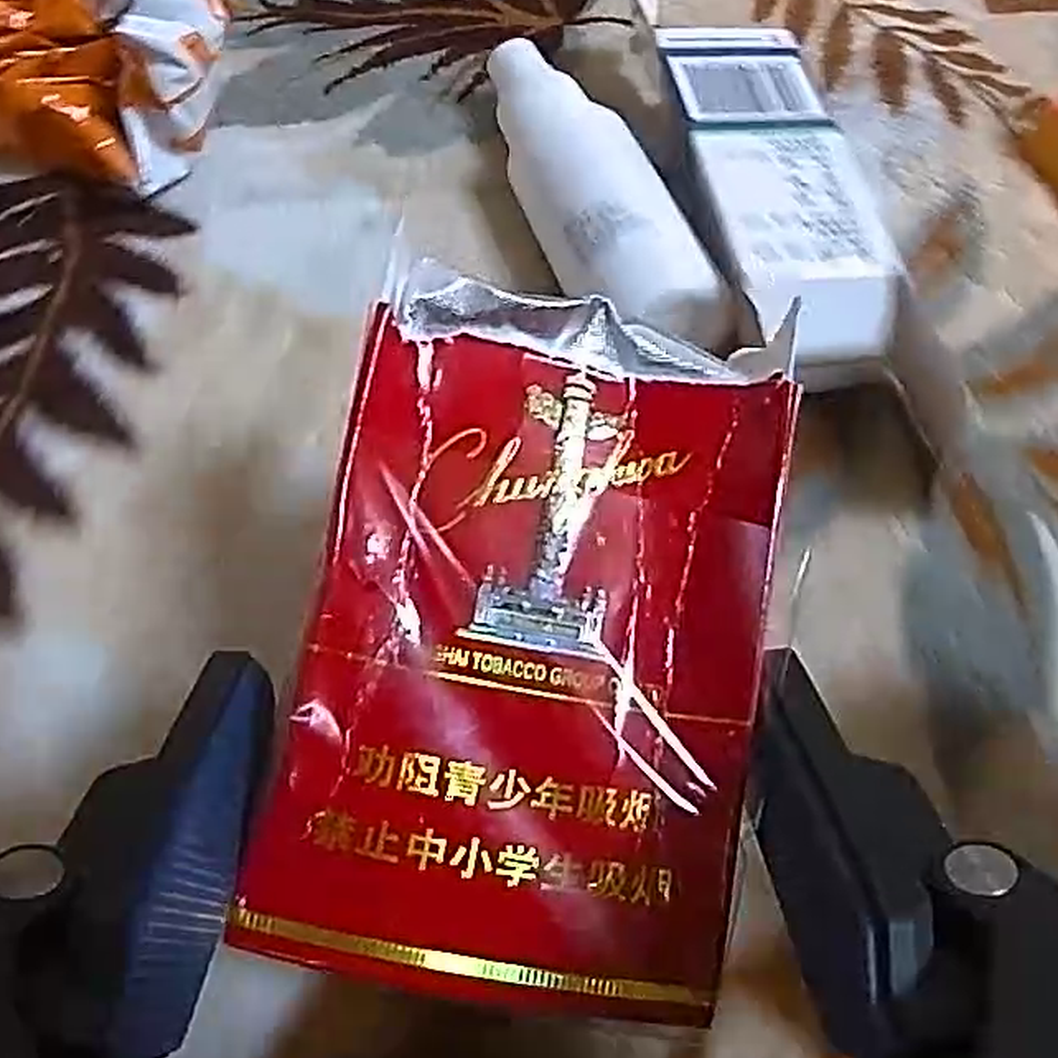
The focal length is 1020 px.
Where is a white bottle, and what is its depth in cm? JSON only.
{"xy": [597, 193], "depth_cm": 20.1}
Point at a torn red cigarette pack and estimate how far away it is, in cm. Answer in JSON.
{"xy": [538, 696], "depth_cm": 10.3}
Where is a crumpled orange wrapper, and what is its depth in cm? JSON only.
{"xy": [76, 53], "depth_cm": 19.5}
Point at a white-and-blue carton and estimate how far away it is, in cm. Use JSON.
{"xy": [783, 193], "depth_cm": 19.4}
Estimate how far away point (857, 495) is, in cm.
19.0
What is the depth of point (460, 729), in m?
0.101
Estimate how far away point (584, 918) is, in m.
0.093
